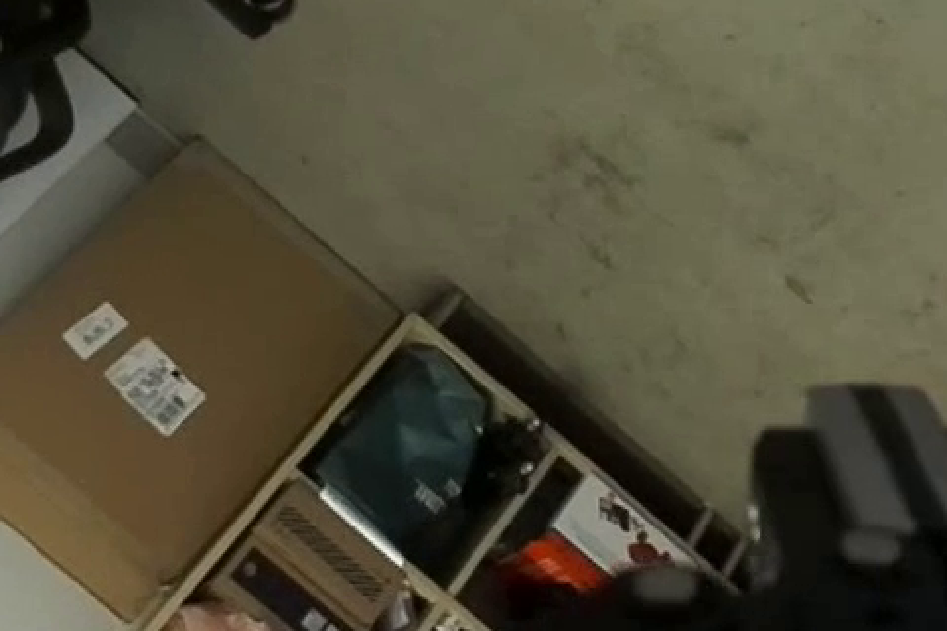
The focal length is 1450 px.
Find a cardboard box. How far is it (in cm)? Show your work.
Pixel: (127, 405)
Edges: (19, 530), (287, 217)
Size in pixels = sqrt((287 - 19)^2 + (530 - 217)^2) = 412 px
Real size: about 65.9 cm
Distance = focal length * real size / size in pixels = 1450 * 65.9 / 412 = 231.9 cm
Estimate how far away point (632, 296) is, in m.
2.181
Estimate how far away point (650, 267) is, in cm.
210.5
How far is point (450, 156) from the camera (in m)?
2.167
